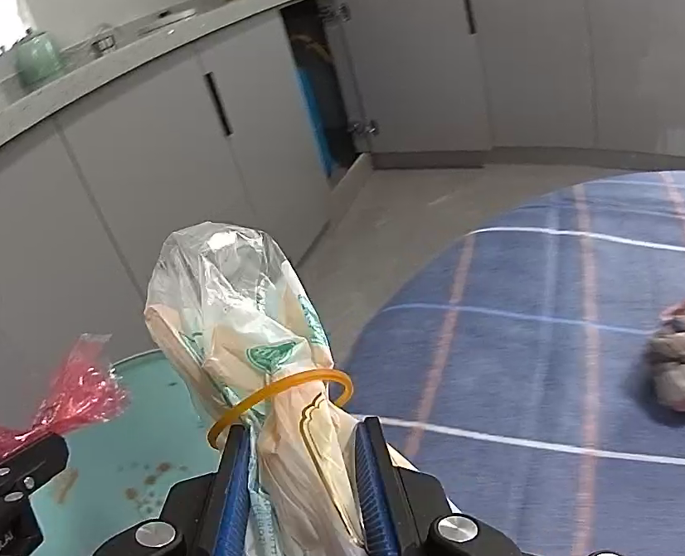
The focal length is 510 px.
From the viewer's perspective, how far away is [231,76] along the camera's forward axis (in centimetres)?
107.5

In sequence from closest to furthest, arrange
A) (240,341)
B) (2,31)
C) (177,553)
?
(177,553)
(240,341)
(2,31)

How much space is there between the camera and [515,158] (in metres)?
1.73

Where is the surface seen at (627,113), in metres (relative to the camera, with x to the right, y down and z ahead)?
(0.954, -0.556, 1.457)

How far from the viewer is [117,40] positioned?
4.039ft

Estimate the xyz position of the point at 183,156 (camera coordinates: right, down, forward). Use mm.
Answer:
(-308, -243, 955)

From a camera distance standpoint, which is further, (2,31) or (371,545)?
(2,31)

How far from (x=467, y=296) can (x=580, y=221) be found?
12.3 centimetres

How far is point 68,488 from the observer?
0.34 m

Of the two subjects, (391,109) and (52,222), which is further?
(391,109)

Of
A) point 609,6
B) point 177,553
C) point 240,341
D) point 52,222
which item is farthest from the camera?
point 609,6

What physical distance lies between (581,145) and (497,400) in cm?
162.5

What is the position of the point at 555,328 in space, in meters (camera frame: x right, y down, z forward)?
(0.128, 0.029, 0.288)

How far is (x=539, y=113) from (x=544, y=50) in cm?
22.4

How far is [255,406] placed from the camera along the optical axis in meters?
0.12

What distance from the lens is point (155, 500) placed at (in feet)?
1.40

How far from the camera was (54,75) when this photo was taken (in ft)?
3.53

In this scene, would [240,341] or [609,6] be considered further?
[609,6]

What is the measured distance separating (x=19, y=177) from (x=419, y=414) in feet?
2.15

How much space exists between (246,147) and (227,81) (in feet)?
0.54

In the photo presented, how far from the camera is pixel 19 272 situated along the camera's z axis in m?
0.63

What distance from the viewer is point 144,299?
2.878 ft

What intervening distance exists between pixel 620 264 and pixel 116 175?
2.517 ft
